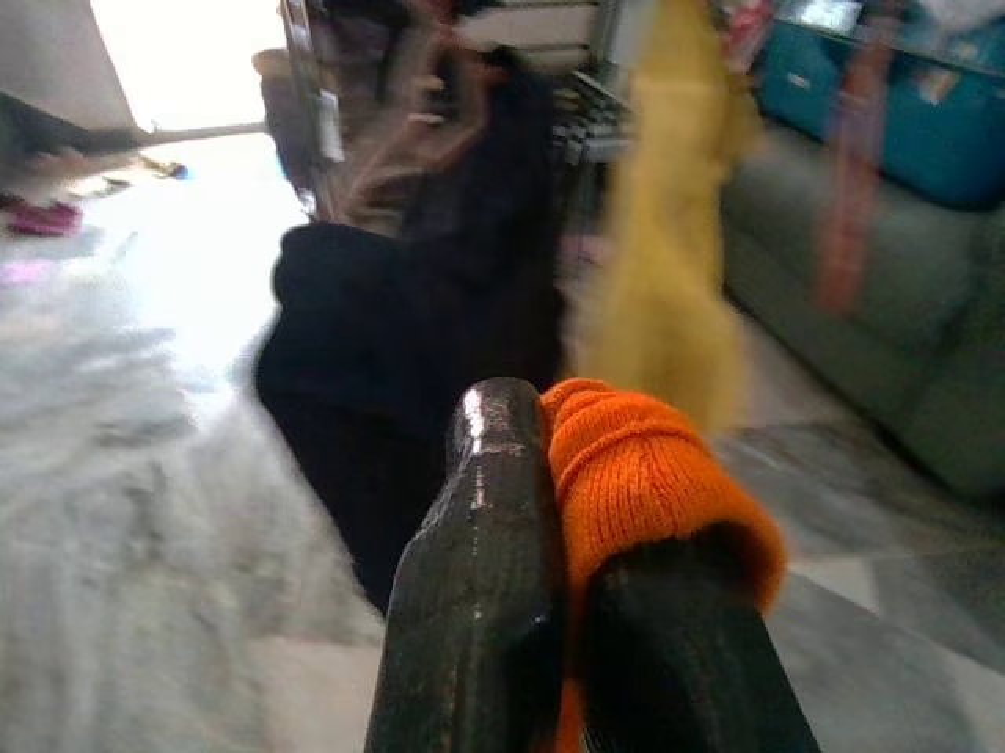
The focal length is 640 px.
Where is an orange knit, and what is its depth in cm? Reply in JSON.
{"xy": [636, 474], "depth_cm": 6.2}
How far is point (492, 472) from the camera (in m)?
0.067
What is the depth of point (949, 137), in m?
0.913
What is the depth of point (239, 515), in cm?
103.2
